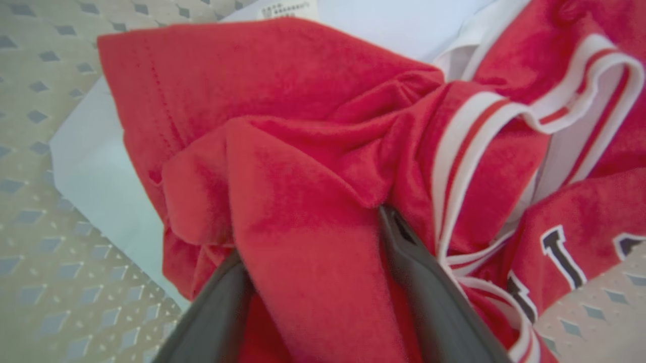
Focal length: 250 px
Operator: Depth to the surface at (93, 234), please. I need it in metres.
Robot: 0.106 metres
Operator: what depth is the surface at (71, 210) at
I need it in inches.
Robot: 3.9 inches
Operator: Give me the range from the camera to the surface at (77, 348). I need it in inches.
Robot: 3.3 inches
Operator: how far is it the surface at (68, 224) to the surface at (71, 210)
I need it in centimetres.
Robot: 0.6 centimetres
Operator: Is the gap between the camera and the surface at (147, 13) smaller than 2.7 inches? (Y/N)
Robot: N
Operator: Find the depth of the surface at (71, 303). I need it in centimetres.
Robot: 8.9 centimetres
